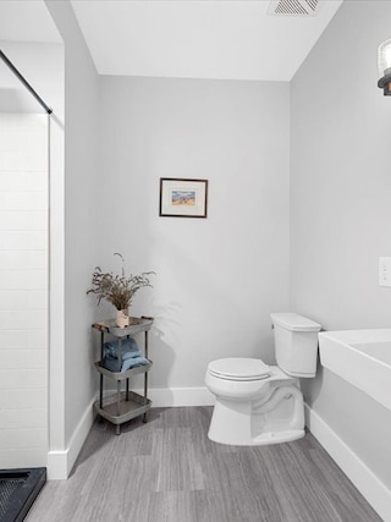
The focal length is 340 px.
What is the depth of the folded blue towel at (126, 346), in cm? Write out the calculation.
Edges: (103, 348), (138, 346)
Actual span ≈ 23.5 cm
Apparent span = √((138 - 103)² + (348 - 346)²) = 35 px
Distance from the camera = focal length · actual span / apparent span = 340 · 23.5 / 35 = 228.3 cm
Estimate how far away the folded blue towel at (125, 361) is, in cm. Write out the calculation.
Edges: (100, 365), (147, 358)
Actual span ≈ 31.8 cm
Apparent span = √((147 - 100)² + (365 - 358)²) = 48 px
Distance from the camera = focal length · actual span / apparent span = 340 · 31.8 / 48 = 225.2 cm
